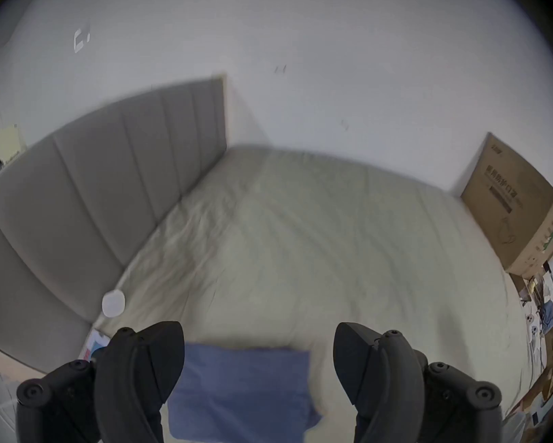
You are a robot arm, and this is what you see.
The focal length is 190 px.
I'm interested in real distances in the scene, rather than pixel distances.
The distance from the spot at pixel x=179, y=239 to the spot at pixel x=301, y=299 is 34.1 cm.
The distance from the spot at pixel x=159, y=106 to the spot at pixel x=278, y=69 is 61.4 cm.
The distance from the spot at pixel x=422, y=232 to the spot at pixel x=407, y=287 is 28.3 cm.
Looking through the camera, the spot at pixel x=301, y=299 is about 37.1 cm away.
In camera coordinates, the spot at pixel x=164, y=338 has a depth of 7.0 cm.
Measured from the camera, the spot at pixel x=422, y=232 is 56.9 cm away.
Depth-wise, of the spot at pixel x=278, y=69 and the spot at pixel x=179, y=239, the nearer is the spot at pixel x=179, y=239.
